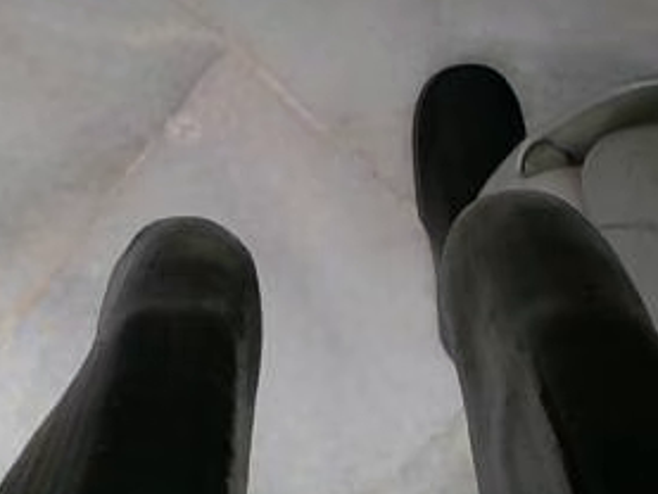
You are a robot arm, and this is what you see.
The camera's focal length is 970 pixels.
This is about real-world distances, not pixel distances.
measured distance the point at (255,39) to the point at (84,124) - 12.4 cm
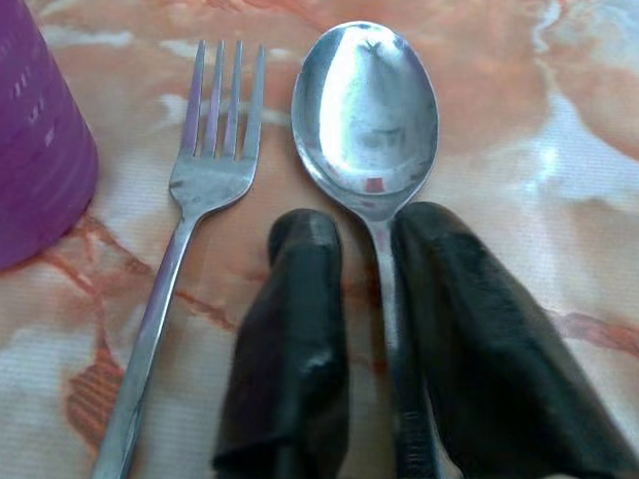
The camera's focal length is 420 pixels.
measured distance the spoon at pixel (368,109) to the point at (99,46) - 10.0 cm
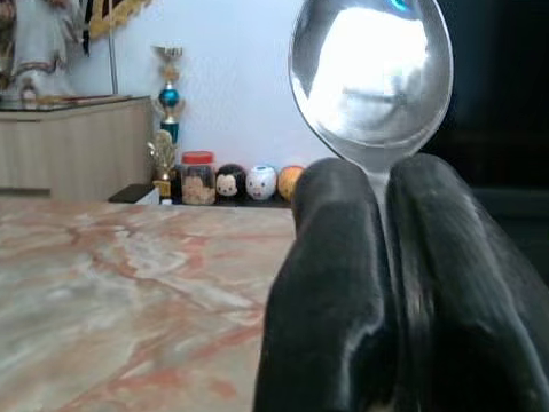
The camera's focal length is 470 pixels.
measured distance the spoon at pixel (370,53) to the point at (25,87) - 151.0 cm
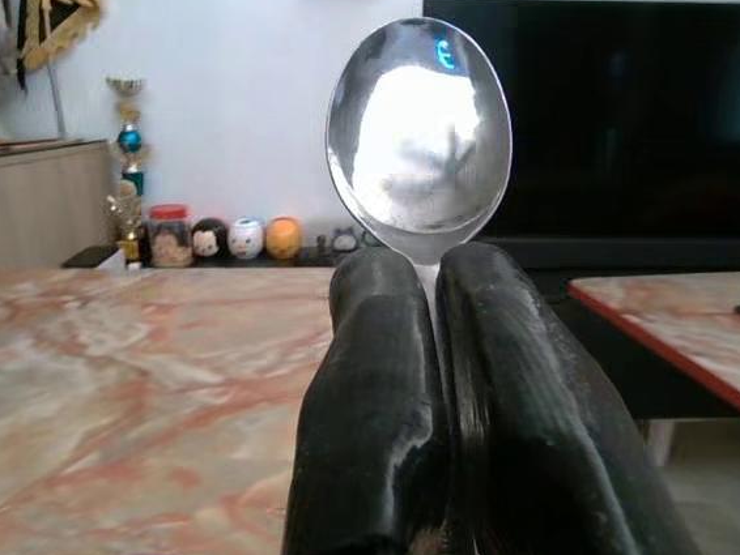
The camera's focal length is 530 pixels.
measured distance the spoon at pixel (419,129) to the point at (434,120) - 0.4 cm
